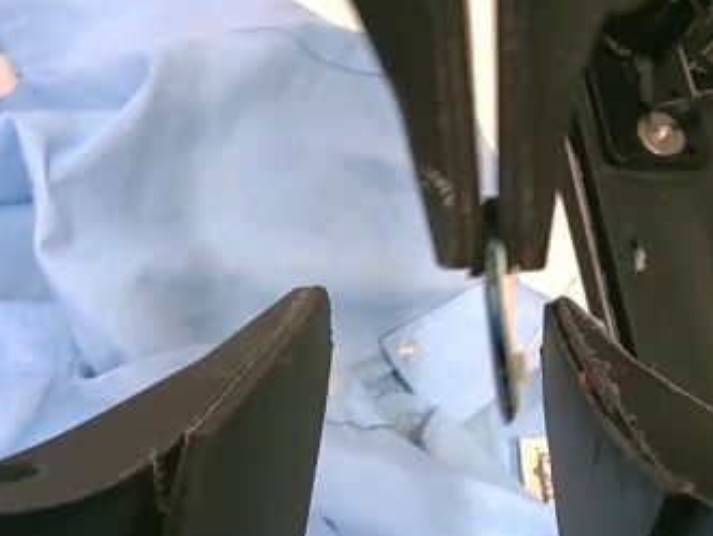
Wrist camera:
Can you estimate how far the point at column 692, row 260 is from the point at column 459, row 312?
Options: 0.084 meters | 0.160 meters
0.160 meters
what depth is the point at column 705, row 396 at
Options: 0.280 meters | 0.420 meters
0.420 meters
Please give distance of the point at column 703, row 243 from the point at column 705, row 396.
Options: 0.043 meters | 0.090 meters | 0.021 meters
0.090 meters
